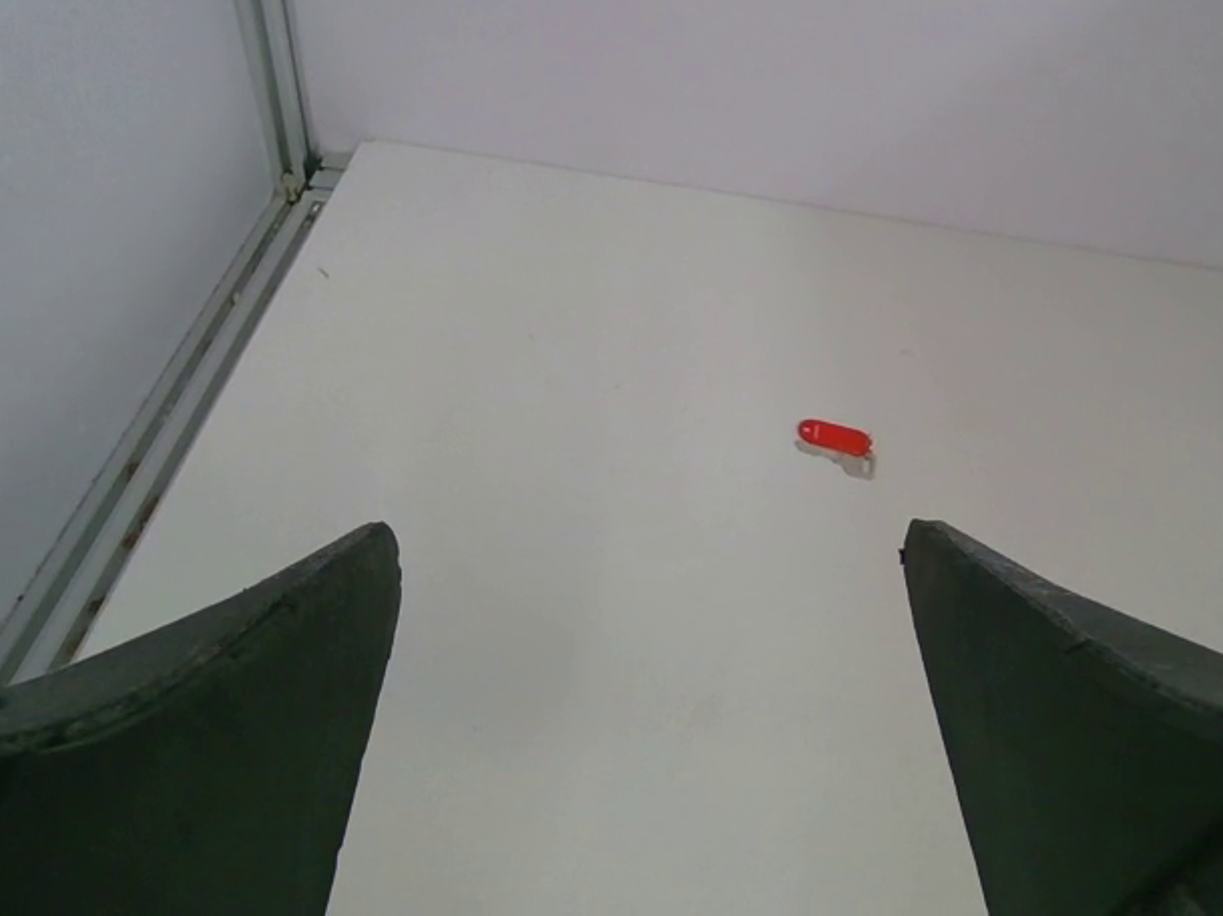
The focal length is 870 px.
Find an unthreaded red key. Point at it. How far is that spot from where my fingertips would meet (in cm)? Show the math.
Where the fingertips would meet: at (651, 541), depth ~ 14.9 cm
Unthreaded red key: at (824, 434), depth ~ 55.8 cm
Ahead = object depth - fingertip depth = 55.8 - 14.9 = 40.9 cm
Right of the fingertips ~ 10.5 cm
Down from the fingertips ~ -2.1 cm
Distance = sqrt(ahead**2 + right**2 + down**2) = sqrt(40.9**2 + 10.5**2 + (-2.1)**2) = 42.3 cm
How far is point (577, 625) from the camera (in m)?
0.450
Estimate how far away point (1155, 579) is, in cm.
52.5
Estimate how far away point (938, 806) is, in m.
0.413
